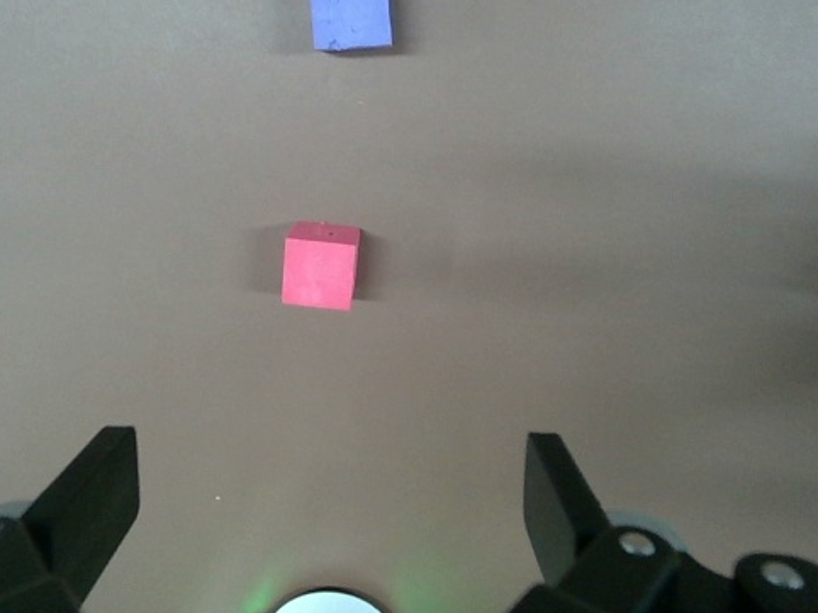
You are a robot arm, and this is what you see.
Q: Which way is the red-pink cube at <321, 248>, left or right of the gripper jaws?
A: left
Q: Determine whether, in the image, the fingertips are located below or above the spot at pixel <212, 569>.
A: above
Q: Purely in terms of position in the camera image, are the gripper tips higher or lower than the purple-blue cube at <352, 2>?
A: lower
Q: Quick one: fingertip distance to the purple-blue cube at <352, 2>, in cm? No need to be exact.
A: 42 cm
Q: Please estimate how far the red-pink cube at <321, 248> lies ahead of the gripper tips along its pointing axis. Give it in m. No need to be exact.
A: 0.39 m
